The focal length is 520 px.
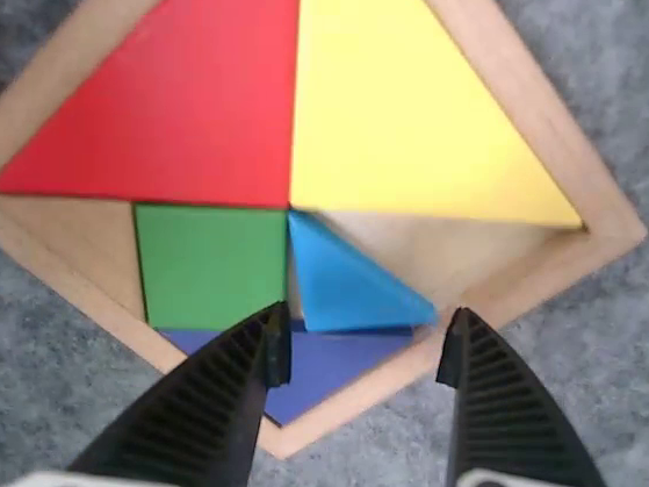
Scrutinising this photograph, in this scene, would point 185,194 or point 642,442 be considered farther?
point 642,442

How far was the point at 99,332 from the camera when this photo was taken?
15.3cm

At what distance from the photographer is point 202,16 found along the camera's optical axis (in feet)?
0.345

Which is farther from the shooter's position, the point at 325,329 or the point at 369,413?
the point at 369,413

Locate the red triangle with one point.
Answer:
(182, 99)

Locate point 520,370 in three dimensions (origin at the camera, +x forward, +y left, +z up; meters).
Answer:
(0.101, -0.038, -0.024)

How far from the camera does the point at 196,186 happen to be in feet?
0.398

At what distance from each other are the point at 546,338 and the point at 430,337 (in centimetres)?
3.5

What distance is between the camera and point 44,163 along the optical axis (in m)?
0.120

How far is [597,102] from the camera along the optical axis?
0.119 m

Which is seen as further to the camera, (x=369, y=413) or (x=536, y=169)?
(x=369, y=413)

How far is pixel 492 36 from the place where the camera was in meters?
0.105

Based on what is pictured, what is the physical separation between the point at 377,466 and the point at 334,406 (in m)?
0.037

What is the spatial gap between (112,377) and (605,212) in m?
0.143

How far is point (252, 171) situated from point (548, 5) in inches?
2.87

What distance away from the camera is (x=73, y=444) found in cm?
17.3

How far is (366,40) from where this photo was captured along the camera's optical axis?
106 millimetres

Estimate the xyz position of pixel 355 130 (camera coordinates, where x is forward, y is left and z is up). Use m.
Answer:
(0.115, -0.007, 0.025)
